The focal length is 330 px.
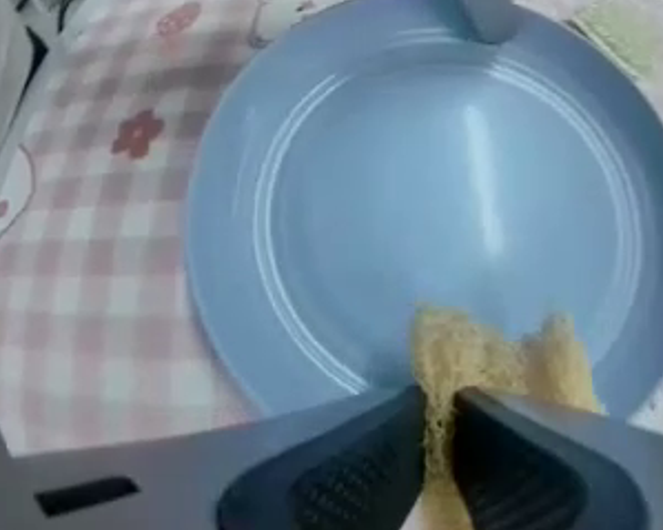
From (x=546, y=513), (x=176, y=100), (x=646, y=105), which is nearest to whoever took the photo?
(x=546, y=513)

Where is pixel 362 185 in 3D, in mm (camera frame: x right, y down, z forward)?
(14, -39, 163)

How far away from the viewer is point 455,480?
10.4 centimetres

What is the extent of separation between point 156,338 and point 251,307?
5.5 cm

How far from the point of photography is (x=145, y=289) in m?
0.169

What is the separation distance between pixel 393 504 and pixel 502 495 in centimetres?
3.4

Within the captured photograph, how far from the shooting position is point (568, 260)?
140 millimetres

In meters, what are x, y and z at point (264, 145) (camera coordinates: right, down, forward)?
(-0.034, -0.057, 0.162)

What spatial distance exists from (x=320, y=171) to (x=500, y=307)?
0.363 feet

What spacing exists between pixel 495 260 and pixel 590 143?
0.096 m

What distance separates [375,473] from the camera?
0.084 meters

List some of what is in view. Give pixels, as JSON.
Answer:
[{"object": "yellow sponge", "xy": [491, 358]}]

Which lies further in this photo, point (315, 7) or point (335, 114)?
point (315, 7)

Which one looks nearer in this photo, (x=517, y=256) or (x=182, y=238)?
(x=517, y=256)

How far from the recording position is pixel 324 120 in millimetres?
167

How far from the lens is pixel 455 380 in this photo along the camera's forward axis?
10.3 centimetres

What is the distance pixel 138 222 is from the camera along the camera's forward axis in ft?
0.589

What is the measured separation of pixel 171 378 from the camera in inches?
6.19
